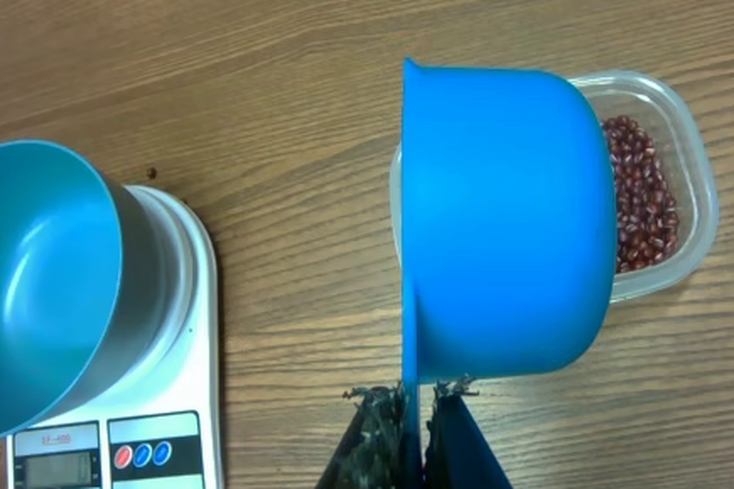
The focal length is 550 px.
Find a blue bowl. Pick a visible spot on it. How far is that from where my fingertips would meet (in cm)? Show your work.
Where the fingertips would meet: at (428, 419), depth ≈ 9.5 cm
Blue bowl: at (31, 257), depth ≈ 36.9 cm
Ahead = object depth - fingertip depth = 36.9 - 9.5 = 27.4 cm
Right of the fingertips ≈ -27.1 cm
Down from the fingertips ≈ -0.8 cm
Distance = √(ahead² + right² + down²) = √(27.4² + (-27.1)² + (-0.8)²) = 38.5 cm
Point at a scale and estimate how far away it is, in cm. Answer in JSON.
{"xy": [117, 462], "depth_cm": 34.7}
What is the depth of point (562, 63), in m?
0.369
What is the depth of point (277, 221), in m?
0.386
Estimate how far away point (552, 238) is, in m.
0.091
